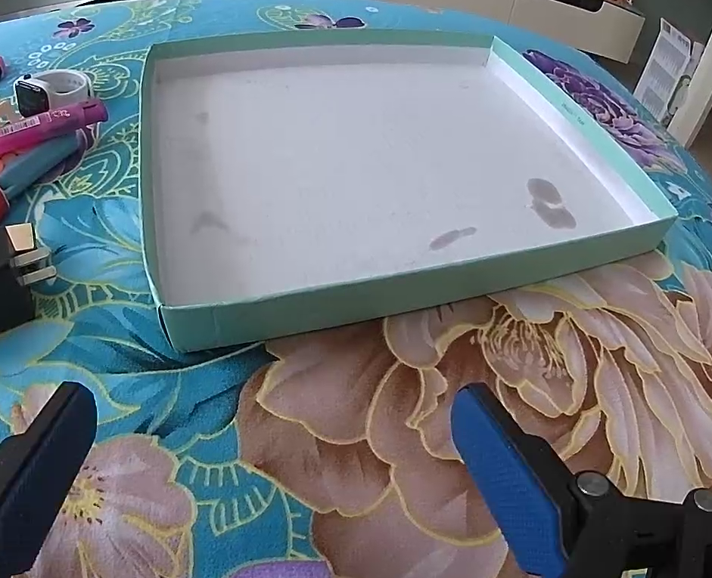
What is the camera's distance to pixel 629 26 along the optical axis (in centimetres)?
138.9

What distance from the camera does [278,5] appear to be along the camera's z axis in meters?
0.389

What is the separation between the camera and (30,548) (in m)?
0.061

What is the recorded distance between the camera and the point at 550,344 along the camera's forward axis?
199 millimetres

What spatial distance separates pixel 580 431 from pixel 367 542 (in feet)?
0.324

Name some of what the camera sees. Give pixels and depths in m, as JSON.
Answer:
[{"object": "shallow teal tray", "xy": [587, 134], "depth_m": 0.292}, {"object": "cloth-covered table", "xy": [399, 427], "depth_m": 0.166}, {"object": "magenta pen", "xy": [46, 124], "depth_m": 0.207}]

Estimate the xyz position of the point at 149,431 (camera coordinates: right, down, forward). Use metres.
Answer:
(-0.071, 0.052, 0.147)

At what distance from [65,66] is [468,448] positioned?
383mm

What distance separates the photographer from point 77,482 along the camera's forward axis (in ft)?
0.422

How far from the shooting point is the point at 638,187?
0.260 m

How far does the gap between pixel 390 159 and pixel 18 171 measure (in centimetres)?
21.3

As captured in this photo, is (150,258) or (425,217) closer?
(150,258)

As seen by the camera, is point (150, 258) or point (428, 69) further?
point (428, 69)

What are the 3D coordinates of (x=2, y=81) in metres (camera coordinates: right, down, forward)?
(-0.283, -0.171, 0.270)

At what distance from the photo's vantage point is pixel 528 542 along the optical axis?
7.5cm

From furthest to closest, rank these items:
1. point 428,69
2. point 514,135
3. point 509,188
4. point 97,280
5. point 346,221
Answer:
point 428,69 → point 514,135 → point 509,188 → point 346,221 → point 97,280

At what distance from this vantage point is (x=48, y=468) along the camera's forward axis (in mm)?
73

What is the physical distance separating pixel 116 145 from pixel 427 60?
0.837 ft
